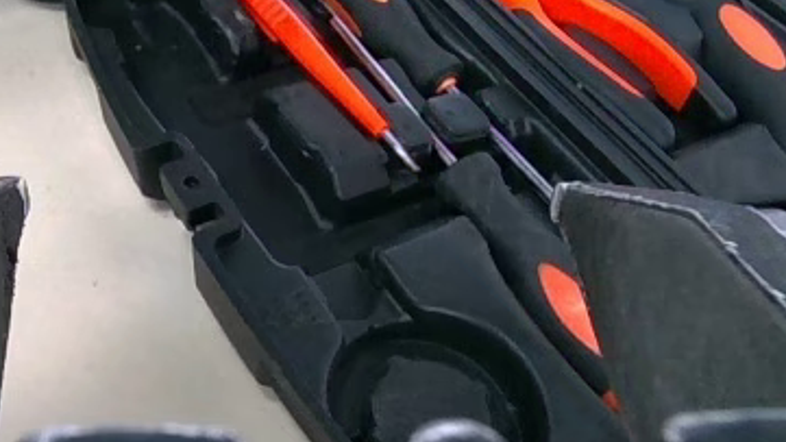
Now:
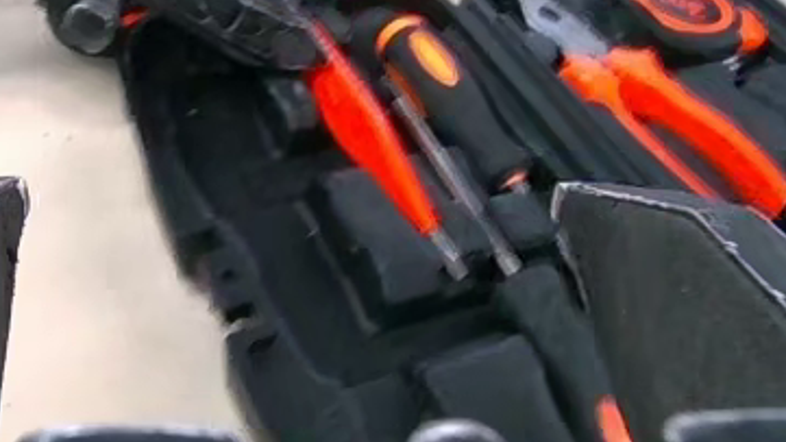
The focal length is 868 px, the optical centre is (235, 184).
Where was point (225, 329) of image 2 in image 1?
[190, 231]
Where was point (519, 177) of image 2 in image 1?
[452, 80]
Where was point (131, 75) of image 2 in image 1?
[76, 12]
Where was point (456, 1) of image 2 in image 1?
out of view
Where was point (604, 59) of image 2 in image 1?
out of view
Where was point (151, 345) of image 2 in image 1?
[118, 252]
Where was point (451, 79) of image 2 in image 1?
out of view
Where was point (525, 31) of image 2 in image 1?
out of view
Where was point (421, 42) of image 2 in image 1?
out of view
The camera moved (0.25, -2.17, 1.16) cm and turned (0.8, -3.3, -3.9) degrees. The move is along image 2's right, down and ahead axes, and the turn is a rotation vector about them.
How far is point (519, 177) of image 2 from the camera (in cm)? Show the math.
Same point in image 1: (452, 80)
Lens distortion: small
Corrected for the turn = (452, 80) rotated by (-0.8, 3.3, 3.9) degrees = (512, 108)
Disparity in y = 108 - 177 = -69 px
Pixels from centre = 108 - 184 = -76 px
Depth = (focal length × move down - pixels from centre × move ahead) / disparity = (868 × (-2.17) - (-76) × 1.16) / (-69) = (-1883.56 - (-88.16)) / (-69) = -1795.4 / (-69) = 26.0 cm
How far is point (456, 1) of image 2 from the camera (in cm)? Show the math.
Same point in image 1: out of view, so can't triangulate
Depth ≈ 32.6 cm
